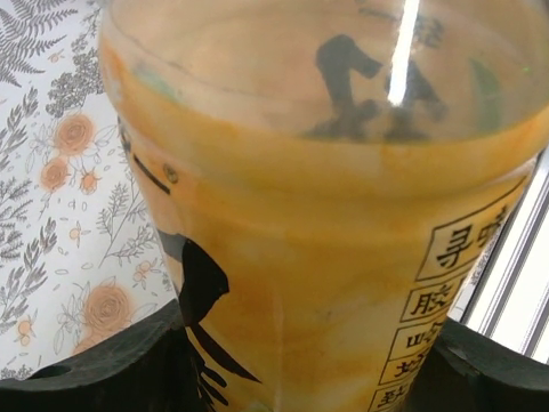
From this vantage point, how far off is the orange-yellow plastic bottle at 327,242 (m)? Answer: 0.058
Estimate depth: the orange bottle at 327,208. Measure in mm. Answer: 56
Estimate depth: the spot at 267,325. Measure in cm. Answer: 6.8
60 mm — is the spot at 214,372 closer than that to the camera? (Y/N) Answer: N
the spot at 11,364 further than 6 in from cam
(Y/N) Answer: Y
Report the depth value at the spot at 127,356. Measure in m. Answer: 0.079
